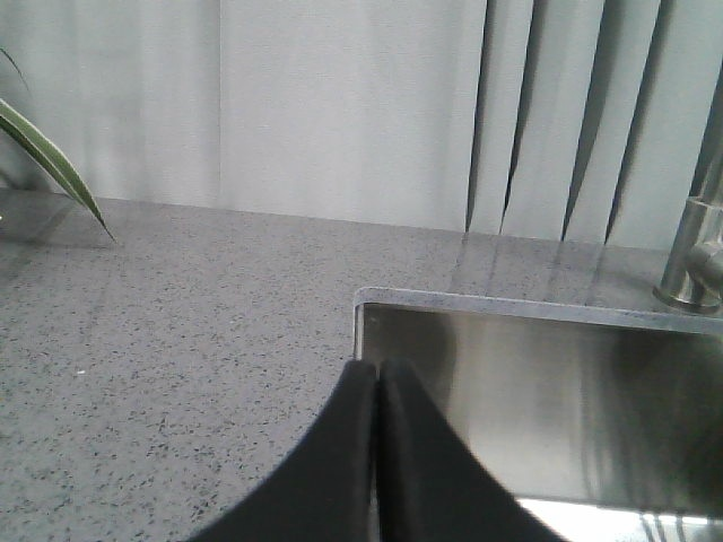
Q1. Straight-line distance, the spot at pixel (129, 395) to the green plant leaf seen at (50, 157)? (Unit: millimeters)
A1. 249

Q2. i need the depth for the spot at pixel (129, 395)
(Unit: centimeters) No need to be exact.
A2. 29

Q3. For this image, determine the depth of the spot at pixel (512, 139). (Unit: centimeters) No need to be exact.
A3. 58

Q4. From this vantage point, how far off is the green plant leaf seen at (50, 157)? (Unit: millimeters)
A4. 450

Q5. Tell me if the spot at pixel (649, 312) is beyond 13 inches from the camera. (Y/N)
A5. Y

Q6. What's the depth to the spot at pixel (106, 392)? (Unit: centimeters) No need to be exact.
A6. 29

